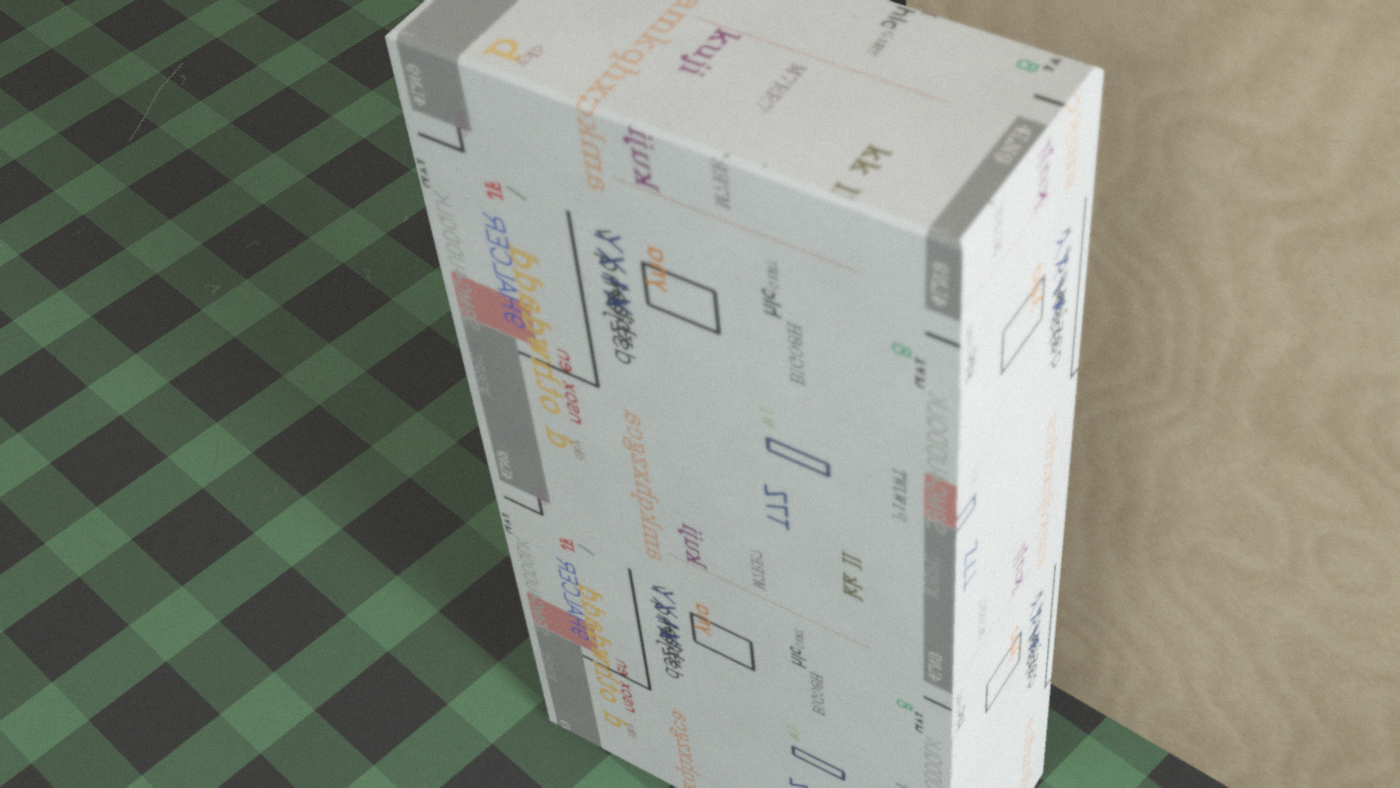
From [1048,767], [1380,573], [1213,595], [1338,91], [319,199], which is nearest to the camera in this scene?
[1338,91]

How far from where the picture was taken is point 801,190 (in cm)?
24.2

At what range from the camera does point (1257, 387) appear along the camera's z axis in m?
0.298

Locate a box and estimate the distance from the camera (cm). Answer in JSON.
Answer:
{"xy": [768, 369], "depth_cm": 27.1}

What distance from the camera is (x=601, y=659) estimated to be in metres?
0.359

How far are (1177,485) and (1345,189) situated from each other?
2.92 inches

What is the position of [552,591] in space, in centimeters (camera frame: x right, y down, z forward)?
(-2.6, 3.4, 35.2)

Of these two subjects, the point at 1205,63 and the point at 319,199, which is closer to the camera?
the point at 1205,63

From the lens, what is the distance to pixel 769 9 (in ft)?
0.869

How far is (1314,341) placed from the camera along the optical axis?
0.284 metres

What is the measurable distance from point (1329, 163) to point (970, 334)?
0.183ft

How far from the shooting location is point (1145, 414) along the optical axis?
319mm

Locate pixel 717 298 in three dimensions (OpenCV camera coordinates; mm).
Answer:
(2, -13, 266)

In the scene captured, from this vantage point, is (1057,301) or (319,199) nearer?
(1057,301)

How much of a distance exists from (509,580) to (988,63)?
19.4cm

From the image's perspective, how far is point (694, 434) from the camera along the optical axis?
29.2 centimetres

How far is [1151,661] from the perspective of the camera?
36.1 cm

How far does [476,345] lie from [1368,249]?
0.425ft
